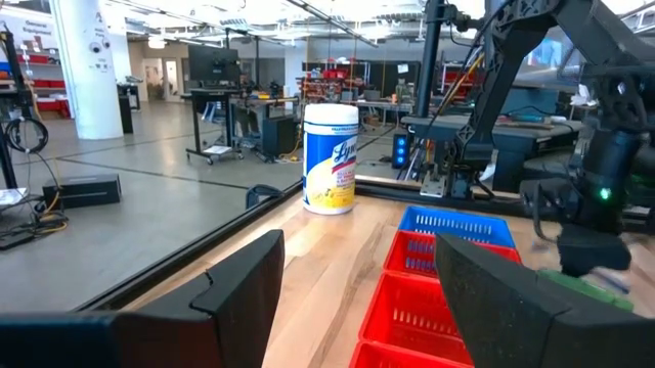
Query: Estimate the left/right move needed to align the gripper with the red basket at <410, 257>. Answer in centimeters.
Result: About 10.0 centimetres to the right, I think.
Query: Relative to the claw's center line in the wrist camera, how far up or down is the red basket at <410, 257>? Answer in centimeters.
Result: Approximately 19.3 centimetres down.
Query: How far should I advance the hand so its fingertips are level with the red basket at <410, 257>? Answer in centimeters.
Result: Approximately 30.4 centimetres.
